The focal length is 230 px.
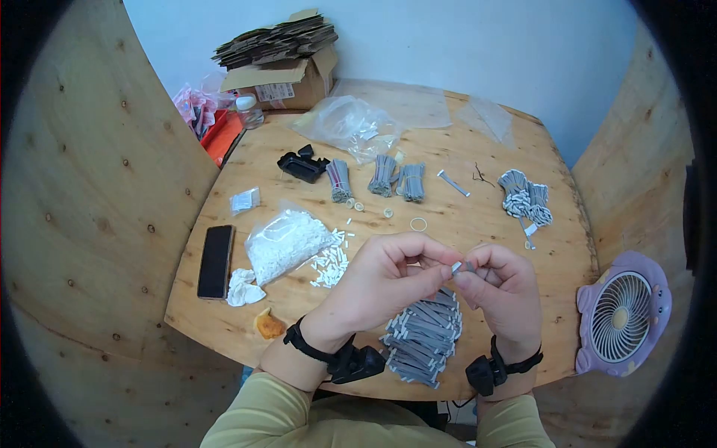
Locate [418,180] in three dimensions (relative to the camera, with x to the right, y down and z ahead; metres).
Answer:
(0.141, -0.078, 0.455)

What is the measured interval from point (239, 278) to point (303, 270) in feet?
0.41

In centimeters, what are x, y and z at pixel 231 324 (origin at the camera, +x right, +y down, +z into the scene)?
(-22.9, 20.5, 36.5)

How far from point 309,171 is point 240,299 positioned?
0.32 metres

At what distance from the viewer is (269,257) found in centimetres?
38.5

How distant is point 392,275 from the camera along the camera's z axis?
0.17 m

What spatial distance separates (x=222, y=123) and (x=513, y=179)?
87.3cm

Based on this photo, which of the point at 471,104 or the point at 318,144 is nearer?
the point at 318,144

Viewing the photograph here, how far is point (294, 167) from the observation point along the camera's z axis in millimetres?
528

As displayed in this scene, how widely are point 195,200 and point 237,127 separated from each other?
0.975 feet

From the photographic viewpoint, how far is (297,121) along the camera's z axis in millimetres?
626

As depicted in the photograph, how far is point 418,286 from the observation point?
0.16 m

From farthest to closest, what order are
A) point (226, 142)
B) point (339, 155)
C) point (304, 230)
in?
point (226, 142), point (339, 155), point (304, 230)

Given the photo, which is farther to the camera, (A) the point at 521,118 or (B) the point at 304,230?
(A) the point at 521,118

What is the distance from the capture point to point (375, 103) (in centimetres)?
67.3

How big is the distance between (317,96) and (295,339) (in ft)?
2.15

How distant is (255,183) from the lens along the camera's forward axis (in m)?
0.53

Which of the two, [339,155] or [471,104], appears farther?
[471,104]

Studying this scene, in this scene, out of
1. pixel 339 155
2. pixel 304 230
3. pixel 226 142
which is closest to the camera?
pixel 304 230

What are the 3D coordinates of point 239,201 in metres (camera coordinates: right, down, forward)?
(-0.257, -0.039, 0.486)

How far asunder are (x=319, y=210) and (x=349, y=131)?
0.21 meters

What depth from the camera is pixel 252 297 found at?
0.38 m

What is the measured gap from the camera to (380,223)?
45.1 cm
